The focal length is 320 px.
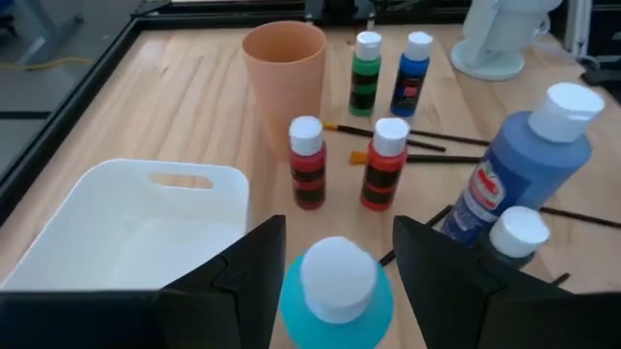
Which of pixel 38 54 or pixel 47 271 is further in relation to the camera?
pixel 38 54

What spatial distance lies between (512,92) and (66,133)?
1.969 feet

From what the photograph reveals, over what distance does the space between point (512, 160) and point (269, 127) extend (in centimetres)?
22.5

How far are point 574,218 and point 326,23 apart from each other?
0.461 m

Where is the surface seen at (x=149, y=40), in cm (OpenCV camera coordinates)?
(-28.8, -24.2, 54.9)

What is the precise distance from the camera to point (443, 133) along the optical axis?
1.274ft

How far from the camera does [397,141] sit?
0.248m

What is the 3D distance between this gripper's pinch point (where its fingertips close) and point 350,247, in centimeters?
1.3

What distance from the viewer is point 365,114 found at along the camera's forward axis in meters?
0.409

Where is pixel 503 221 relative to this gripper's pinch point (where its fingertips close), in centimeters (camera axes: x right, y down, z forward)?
(11.1, 0.9, 8.9)

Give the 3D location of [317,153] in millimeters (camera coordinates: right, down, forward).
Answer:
(4, -20, 266)

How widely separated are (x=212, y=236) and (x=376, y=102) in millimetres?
274

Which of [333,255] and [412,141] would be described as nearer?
[333,255]

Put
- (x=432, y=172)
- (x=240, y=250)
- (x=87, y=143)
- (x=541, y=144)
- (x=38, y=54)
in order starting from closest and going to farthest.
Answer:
(x=240, y=250), (x=541, y=144), (x=432, y=172), (x=87, y=143), (x=38, y=54)

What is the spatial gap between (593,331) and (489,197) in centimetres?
20.1

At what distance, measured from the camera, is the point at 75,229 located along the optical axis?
24.3 cm

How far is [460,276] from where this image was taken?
0.215 ft

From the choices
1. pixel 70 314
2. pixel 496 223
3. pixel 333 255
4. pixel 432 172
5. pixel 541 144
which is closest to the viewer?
pixel 70 314

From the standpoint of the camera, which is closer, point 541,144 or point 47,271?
point 541,144

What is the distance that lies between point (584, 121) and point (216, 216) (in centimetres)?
28.2

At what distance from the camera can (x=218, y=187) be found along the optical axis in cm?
27.2

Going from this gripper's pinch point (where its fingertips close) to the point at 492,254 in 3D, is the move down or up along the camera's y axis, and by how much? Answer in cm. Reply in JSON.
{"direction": "down", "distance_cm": 3.3}

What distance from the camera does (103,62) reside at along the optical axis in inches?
18.60

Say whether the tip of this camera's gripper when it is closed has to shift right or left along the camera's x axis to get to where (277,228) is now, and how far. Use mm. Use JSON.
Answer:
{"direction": "left", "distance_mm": 21}

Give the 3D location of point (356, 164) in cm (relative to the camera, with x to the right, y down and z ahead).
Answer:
(5.0, -1.5, 35.9)

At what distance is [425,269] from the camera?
3.20 inches

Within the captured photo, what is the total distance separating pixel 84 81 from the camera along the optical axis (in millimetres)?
447
